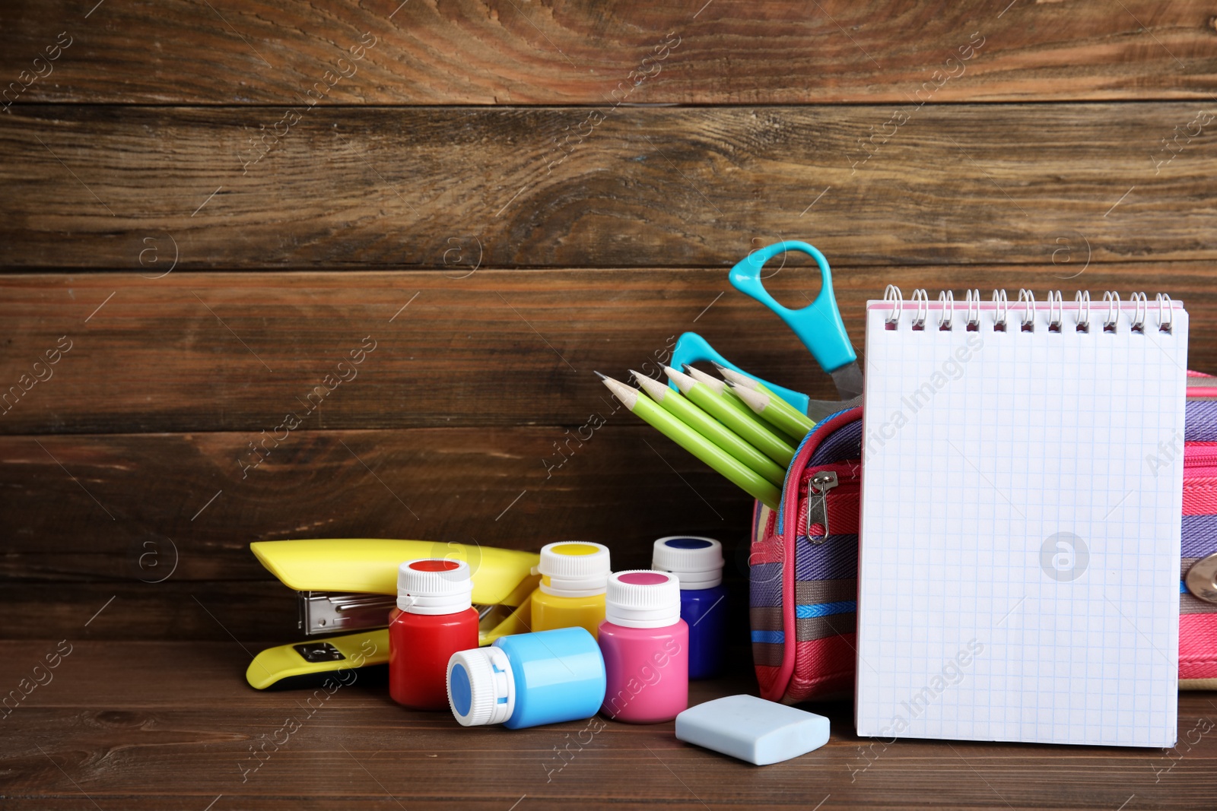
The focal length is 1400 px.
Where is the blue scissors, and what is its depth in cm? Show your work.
Position in the image: (801, 322)
Edges: (733, 286), (857, 356)
Apparent size = √((857 − 733)² + (356 − 286)²) = 142 px
True size ≈ 5.5 cm
Distance = focal length × true size ÷ apparent size = 1400 × 5.5 ÷ 142 = 54.2 cm
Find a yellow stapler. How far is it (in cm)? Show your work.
Position in the image: (371, 595)
Edges: (249, 663), (539, 561)
Apparent size = √((539 − 249)² + (663 − 561)²) = 307 px
True size ≈ 11.2 cm
Distance = focal length × true size ÷ apparent size = 1400 × 11.2 ÷ 307 = 51.1 cm
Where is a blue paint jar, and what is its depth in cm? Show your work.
Position in the image: (529, 680)
Edges: (448, 692), (604, 668)
Apparent size = √((604 − 448)² + (692 − 668)²) = 158 px
True size ≈ 5.1 cm
Distance = focal length × true size ÷ apparent size = 1400 × 5.1 ÷ 158 = 45.2 cm
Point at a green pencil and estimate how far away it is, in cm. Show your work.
Position in the image: (694, 443)
Edges: (596, 372), (776, 501)
Apparent size = √((776 − 596)² + (501 − 372)²) = 221 px
True size ≈ 7.8 cm
Distance = focal length × true size ÷ apparent size = 1400 × 7.8 ÷ 221 = 49.4 cm
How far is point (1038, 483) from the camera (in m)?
0.454
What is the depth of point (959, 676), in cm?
45.4
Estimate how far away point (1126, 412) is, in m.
0.452
